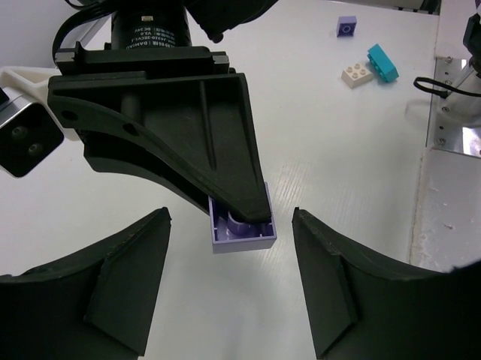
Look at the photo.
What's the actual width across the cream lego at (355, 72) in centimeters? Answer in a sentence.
I'd estimate 4.3cm.
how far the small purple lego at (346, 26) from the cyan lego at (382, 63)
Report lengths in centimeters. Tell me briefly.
~12.1cm
